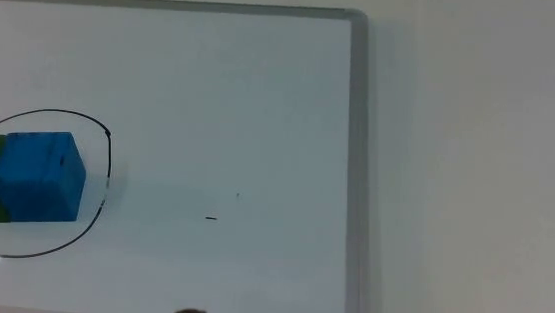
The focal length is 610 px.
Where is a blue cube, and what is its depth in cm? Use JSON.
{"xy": [39, 176], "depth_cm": 43.2}
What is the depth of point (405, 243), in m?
0.452
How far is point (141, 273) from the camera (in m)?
0.437
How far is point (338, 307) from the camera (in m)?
0.415
